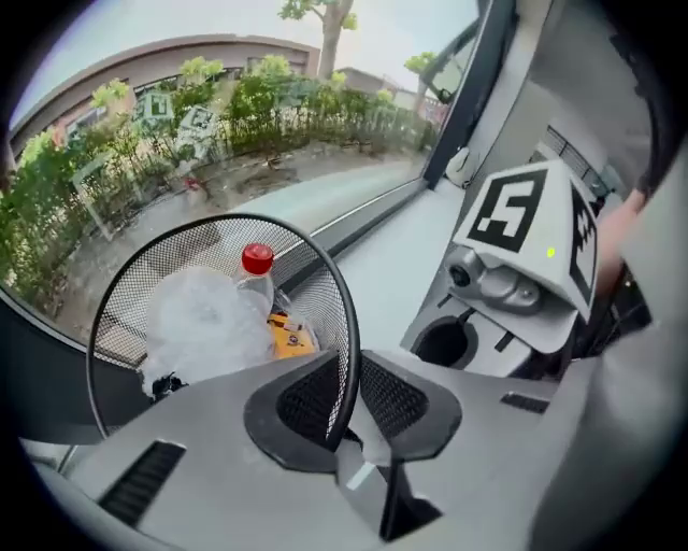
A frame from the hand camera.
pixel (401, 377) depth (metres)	0.072
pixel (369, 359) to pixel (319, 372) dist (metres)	0.032
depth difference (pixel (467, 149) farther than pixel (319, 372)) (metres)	0.958
